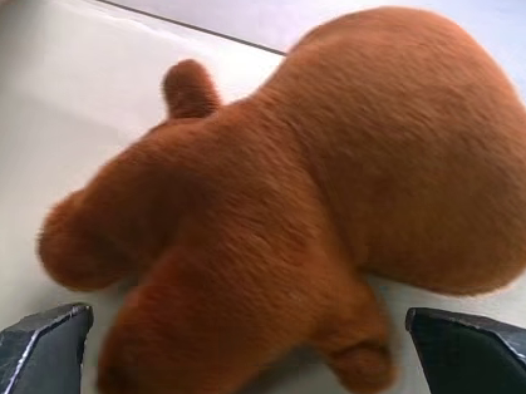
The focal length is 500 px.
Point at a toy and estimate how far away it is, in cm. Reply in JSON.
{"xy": [318, 203], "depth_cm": 9.1}
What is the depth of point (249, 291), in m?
0.087
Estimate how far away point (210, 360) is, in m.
0.091
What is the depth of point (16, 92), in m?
0.165
